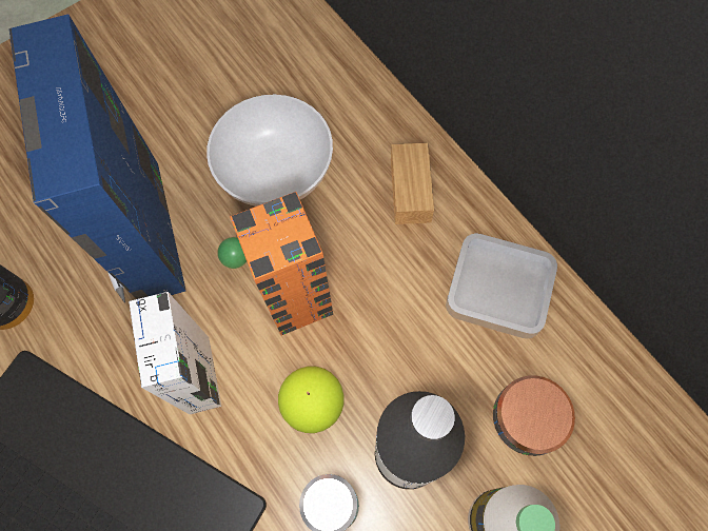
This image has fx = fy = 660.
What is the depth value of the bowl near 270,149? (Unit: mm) 881
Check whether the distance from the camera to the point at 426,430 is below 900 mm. yes
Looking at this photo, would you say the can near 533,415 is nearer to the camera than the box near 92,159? no
